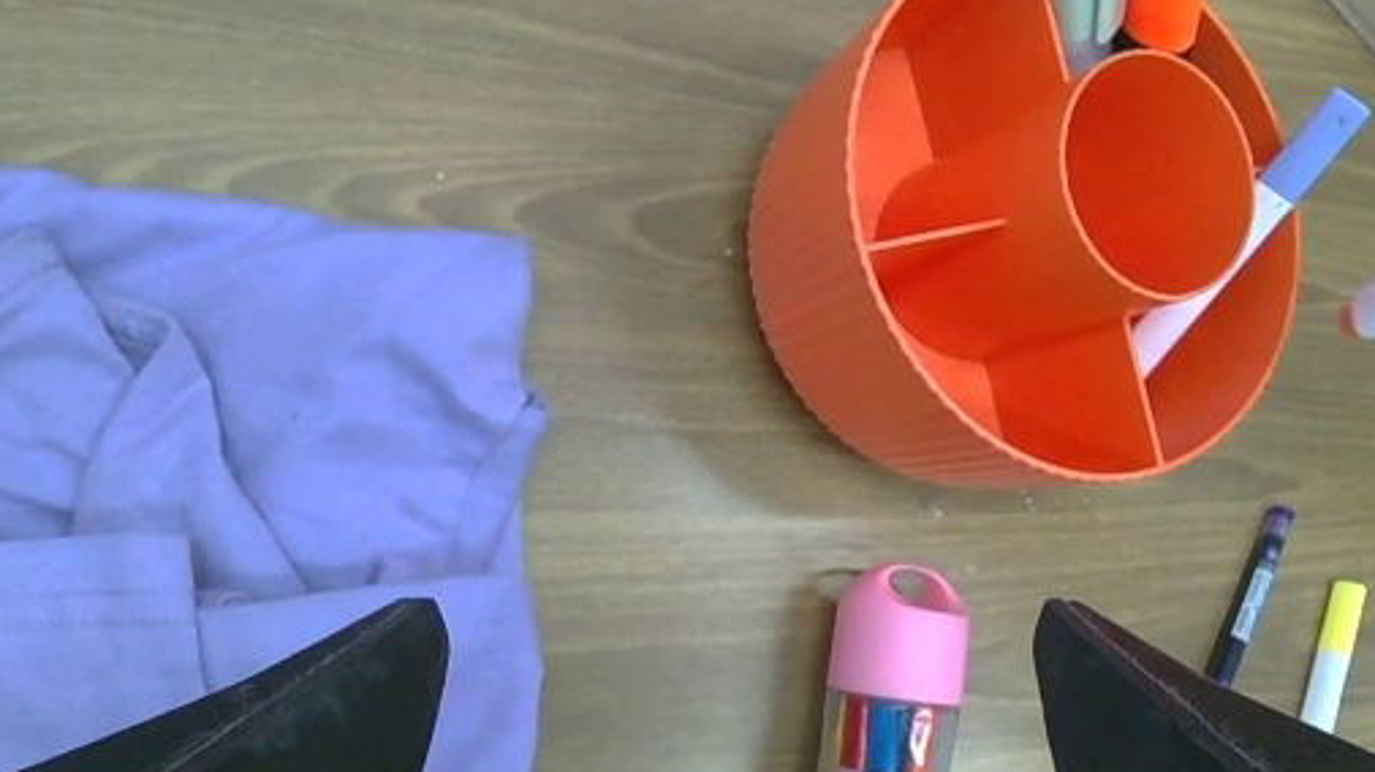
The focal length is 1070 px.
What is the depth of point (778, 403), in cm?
34.8
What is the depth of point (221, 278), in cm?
27.0
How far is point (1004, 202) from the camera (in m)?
0.268
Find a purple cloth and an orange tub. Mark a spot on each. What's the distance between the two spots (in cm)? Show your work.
Purple cloth: pixel (216, 428), depth ~ 26.0 cm
Orange tub: pixel (952, 265), depth ~ 29.6 cm
Gap across the image ~ 19.2 cm
Depth gap = 29.6 - 26.0 = 3.6 cm
Distance = sqrt(gap across the image**2 + depth gap**2) = sqrt(19.2**2 + 3.6**2) = 19.5 cm
